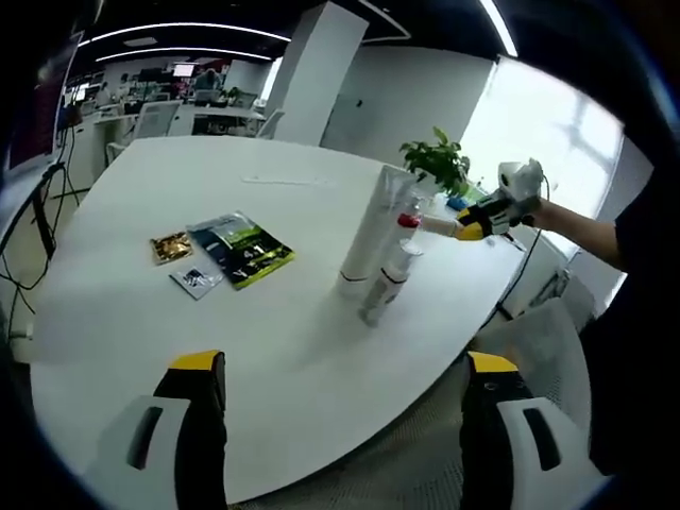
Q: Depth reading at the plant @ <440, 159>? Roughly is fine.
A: 93 cm
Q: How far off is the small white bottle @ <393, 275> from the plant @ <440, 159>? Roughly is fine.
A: 93 cm
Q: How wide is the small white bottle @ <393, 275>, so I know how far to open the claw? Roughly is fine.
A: 3 cm
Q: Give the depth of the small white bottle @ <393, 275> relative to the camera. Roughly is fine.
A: 24 cm
